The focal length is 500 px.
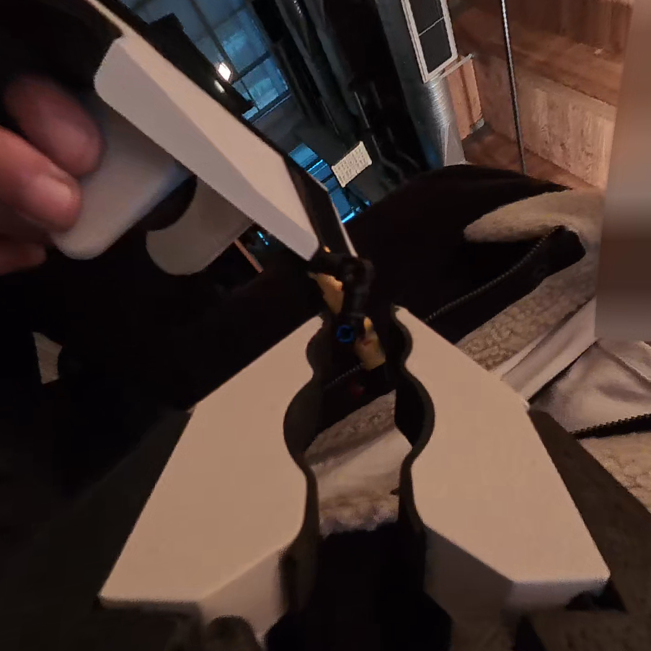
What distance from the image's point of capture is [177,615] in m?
0.06

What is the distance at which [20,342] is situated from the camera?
0.868 ft

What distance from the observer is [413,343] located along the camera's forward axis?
0.12m

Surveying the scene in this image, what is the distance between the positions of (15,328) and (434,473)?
25.9cm

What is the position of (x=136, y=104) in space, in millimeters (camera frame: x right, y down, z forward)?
(-43, -51, 126)

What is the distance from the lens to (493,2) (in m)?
4.00

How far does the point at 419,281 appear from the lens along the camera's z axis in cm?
33.5

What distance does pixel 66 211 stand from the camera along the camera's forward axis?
0.14 meters

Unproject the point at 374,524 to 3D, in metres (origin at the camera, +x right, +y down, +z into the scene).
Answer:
(0.022, 0.084, 0.200)

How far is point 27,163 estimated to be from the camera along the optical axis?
13.7 centimetres

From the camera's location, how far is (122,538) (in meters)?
0.07

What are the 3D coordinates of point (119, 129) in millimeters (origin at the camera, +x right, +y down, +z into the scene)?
(-52, -50, 141)

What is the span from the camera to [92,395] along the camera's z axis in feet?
0.98
